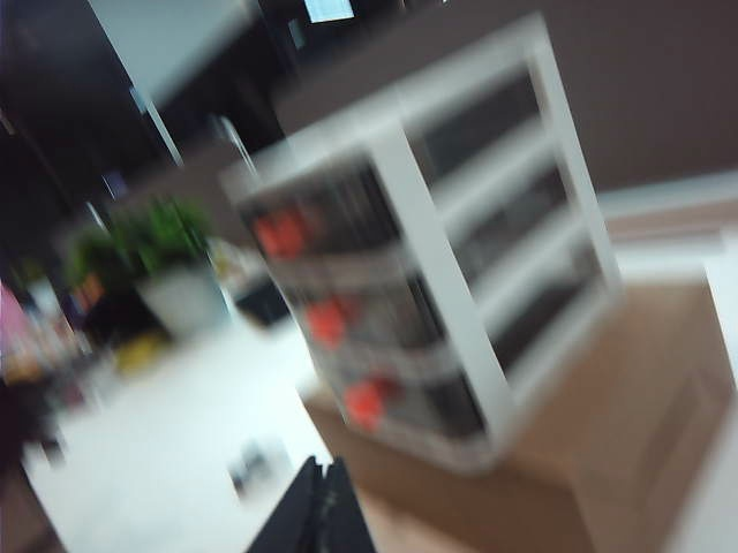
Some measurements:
the spot at pixel (383, 395) distance from viewpoint:
11.2 in
distance between the spot at pixel (383, 395) and the spot at pixel (172, 116):
112.9 in
nearest to cam (the spot at pixel (127, 115)|the spot at pixel (671, 211)):
the spot at pixel (671, 211)
the spot at pixel (682, 529) vs the spot at pixel (172, 116) nearer camera:
the spot at pixel (682, 529)
distance from camera to the spot at pixel (83, 376):
40.5 in
the spot at pixel (249, 59) depth (from camera):
93.2 in
